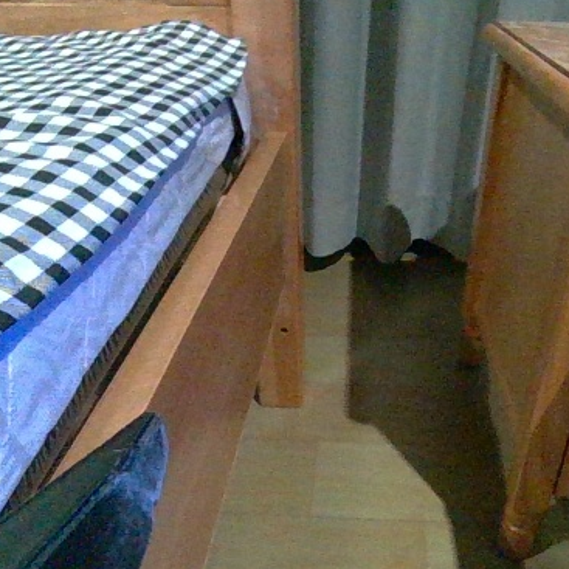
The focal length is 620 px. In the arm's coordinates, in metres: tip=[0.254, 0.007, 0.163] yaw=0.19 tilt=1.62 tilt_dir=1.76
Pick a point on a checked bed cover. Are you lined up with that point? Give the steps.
Checked bed cover: pixel (16, 162)
Spot straight below the gripper: (398, 554)
Gap right in the image ≈ -0.163 m
Gap up in the image ≈ 0.200 m
Image right, in the arm's axes = (cos(yaw), sin(yaw)) = (cos(0.19), sin(0.19)) = (0.982, 0.189)
Image up, in the arm's axes = (-sin(yaw), cos(yaw)) = (-0.189, 0.982)
Move = gap right * image right + gap up * image up = -0.163 * (0.982, 0.189) + 0.200 * (-0.189, 0.982) = (-0.198, 0.166) m
Goal = tip + move = (0.254, 0.007) + (-0.198, 0.166) = (0.056, 0.173) m
Length of the move = sqrt((-0.198)^2 + 0.166^2) = 0.258 m
Lined up (within 0.02 m)? 0.258 >= 0.02, so no
